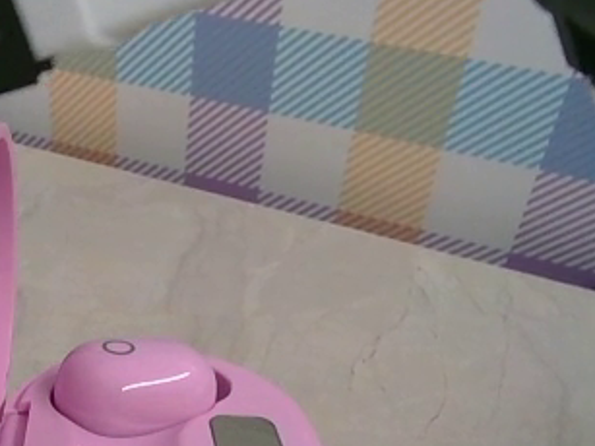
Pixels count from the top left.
**From this vantage point, how far off is the seated earbud at pixel [132, 388], in cm?**
9.0

**If I'm looking through this camera, how far away is the surface at [367, 435], in cm?**
52.3

**What distance is there between the seated earbud at pixel [132, 388] and the surface at [464, 363], in cm?**
54.8

**Estimate the distance from the camera to the surface at [324, 287]. Measure in cm.**
67.4

**please estimate depth for the surface at [152, 33]
Measure in cm.**
80.7

**Tell me the distance between the surface at [152, 33] and the surface at [324, 287]. Measure in cm.**
33.6

**Depth of the surface at [266, 251] from the viewer, in cm?**
71.4

